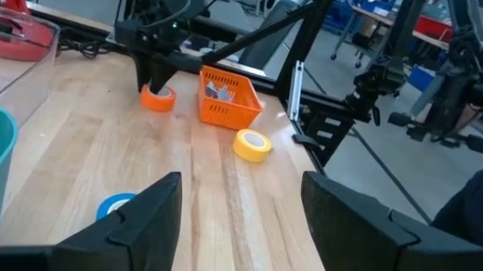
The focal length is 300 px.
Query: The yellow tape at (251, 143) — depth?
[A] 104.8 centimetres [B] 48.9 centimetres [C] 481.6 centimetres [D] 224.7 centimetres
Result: B
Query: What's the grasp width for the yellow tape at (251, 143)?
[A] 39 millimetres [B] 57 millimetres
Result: B
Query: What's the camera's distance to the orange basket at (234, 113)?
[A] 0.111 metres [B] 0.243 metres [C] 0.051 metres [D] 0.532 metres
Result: D
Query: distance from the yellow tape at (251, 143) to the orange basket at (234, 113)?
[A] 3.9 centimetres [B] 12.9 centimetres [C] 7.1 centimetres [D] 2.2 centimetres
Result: C
